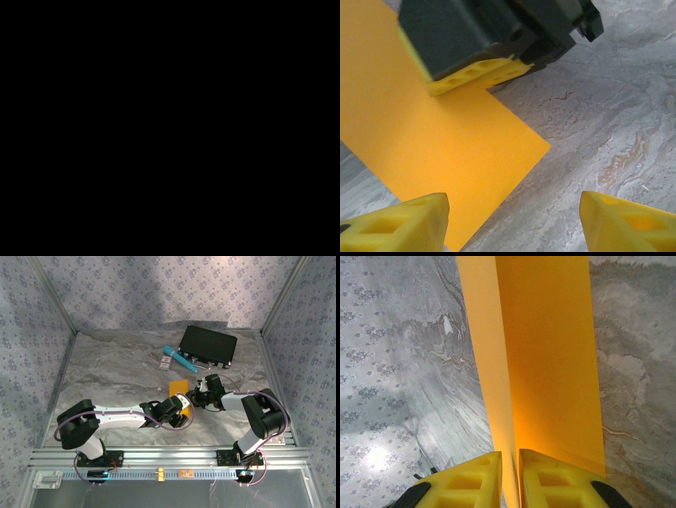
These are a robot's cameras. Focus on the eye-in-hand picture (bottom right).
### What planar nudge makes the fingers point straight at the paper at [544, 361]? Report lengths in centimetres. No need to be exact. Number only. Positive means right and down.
[+1, -4]

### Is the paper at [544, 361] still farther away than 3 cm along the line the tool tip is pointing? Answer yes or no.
no

